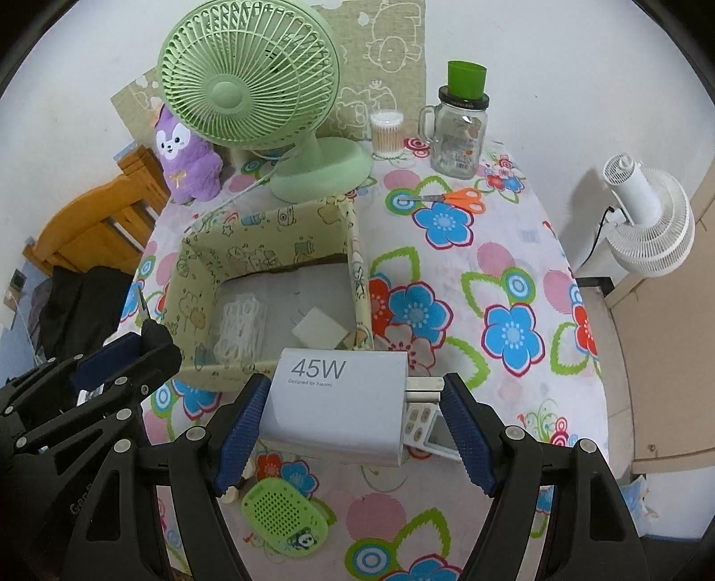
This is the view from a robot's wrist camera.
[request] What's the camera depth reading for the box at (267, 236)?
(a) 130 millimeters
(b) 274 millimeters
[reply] b
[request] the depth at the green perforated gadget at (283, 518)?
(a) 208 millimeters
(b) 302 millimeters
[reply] a
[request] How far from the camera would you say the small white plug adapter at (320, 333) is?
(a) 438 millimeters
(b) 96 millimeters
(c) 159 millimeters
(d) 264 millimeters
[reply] d
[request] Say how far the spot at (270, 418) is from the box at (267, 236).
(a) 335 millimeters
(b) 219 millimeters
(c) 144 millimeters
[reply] b
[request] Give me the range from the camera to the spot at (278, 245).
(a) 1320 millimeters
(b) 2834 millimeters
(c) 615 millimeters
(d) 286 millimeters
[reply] d
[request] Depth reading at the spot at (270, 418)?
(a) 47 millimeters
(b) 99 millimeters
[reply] b
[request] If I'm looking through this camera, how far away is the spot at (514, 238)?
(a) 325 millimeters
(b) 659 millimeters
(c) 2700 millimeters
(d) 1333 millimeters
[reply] a
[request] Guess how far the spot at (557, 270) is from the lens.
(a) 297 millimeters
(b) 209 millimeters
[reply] a
